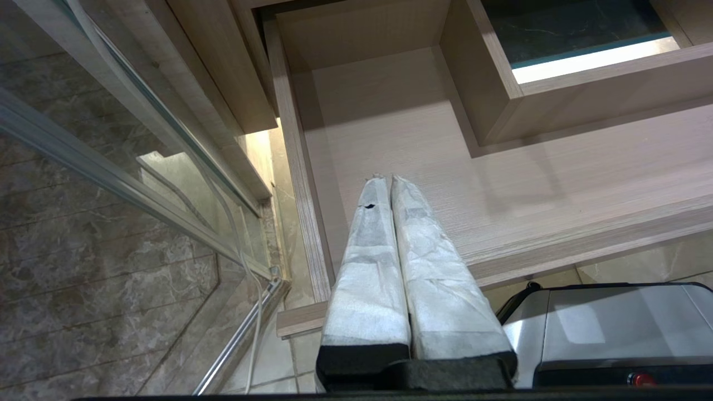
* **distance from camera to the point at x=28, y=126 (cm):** 20.0
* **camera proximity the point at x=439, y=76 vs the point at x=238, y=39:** point at x=238, y=39
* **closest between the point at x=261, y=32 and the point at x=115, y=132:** point at x=115, y=132
